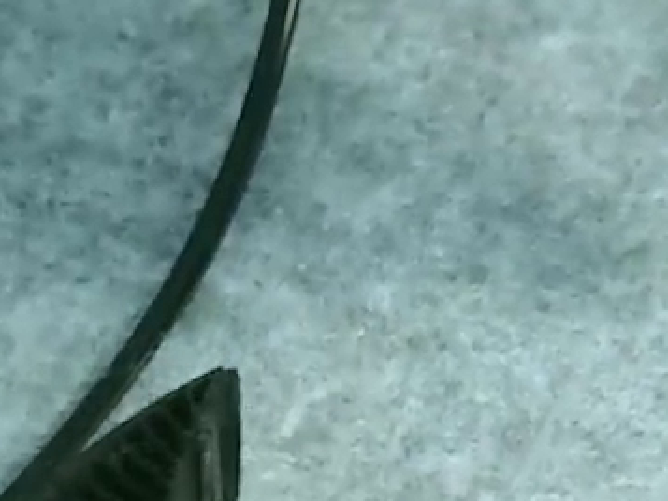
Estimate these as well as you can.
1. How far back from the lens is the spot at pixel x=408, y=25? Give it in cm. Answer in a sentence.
The range from the camera to the spot at pixel x=408, y=25 is 12.3 centimeters.
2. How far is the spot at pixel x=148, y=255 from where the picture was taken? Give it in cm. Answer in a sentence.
The camera's distance to the spot at pixel x=148, y=255 comes out to 12.9 centimeters.
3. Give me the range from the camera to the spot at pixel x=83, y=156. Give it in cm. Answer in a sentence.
The spot at pixel x=83, y=156 lies at roughly 12.5 centimeters from the camera.
